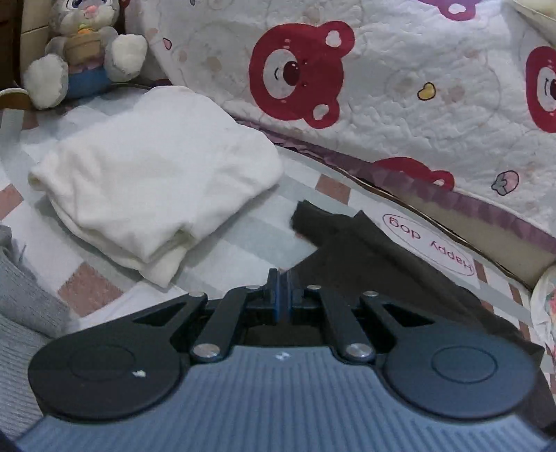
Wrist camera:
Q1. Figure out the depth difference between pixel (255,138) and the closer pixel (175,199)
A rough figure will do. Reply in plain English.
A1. I'd say 6 inches.

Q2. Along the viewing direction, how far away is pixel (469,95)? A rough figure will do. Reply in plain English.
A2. 14 inches or so.

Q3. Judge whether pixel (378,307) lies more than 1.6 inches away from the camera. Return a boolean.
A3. true

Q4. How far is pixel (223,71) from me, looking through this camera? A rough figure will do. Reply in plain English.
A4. Close to 21 inches.

